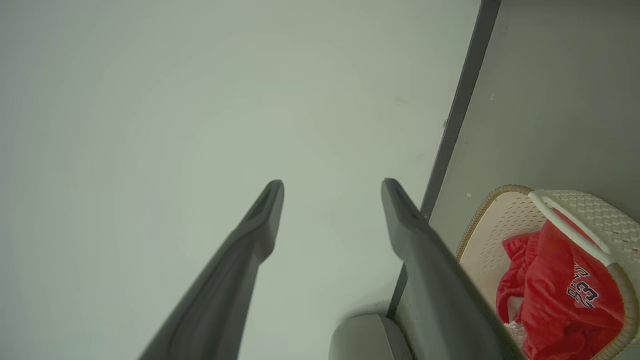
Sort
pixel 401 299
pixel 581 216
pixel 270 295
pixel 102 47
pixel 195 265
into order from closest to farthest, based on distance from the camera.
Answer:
pixel 581 216
pixel 102 47
pixel 195 265
pixel 270 295
pixel 401 299

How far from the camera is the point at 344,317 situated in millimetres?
1131

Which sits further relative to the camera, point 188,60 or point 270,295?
point 270,295

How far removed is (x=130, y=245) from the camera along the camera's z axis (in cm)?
63.5

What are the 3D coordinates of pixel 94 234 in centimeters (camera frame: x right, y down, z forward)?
(-56.2, 14.6, 59.0)

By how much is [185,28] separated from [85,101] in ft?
0.759

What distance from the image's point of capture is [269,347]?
116.5 cm

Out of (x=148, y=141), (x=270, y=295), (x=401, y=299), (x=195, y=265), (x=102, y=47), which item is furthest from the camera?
(x=401, y=299)

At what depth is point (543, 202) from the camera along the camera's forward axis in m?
0.276

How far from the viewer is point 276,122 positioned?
54.0 cm

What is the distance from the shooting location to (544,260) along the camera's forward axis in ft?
1.104

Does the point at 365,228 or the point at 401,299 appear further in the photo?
the point at 401,299

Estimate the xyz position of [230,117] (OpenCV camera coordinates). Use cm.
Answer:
(-18.6, -12.3, 51.2)

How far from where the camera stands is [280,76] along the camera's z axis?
487 millimetres

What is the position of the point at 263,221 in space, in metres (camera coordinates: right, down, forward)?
(-0.018, 0.015, 0.081)

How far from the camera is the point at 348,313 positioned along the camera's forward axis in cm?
111.6

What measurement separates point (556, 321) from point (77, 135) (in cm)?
85.9

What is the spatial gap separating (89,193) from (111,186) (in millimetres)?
54

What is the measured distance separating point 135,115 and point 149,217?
269mm

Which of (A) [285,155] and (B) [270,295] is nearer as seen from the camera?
(A) [285,155]

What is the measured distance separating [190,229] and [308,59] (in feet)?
1.713

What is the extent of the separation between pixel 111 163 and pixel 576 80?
0.856 meters

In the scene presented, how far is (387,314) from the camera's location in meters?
1.178
